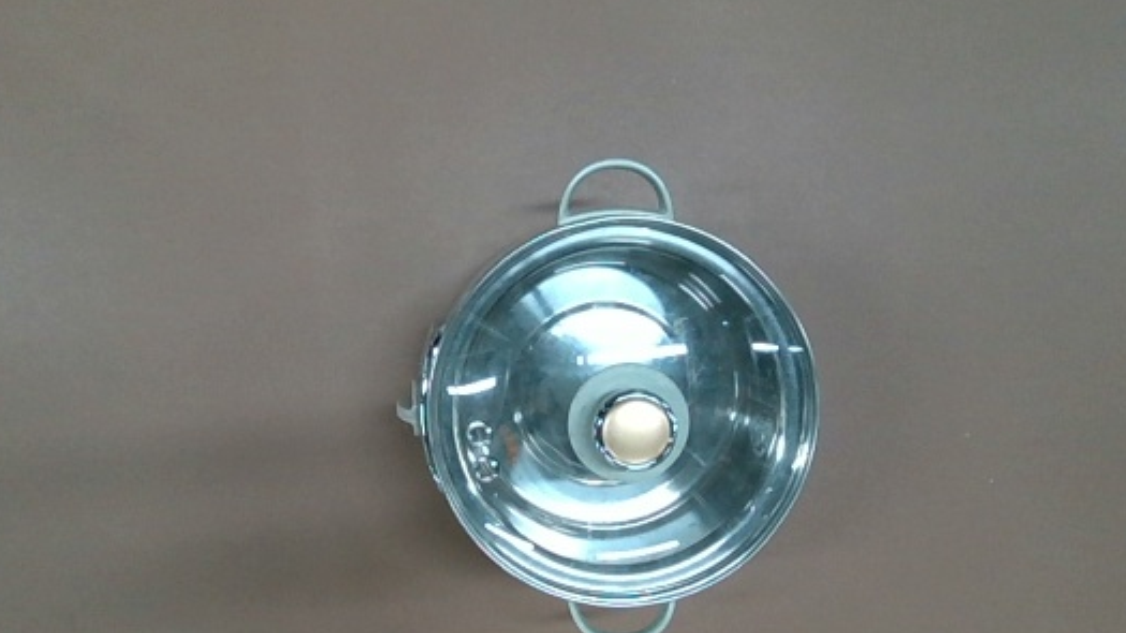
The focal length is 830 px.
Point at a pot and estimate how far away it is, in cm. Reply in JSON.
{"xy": [627, 428], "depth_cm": 46.7}
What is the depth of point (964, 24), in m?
0.616
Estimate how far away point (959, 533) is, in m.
0.651
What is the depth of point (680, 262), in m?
0.565
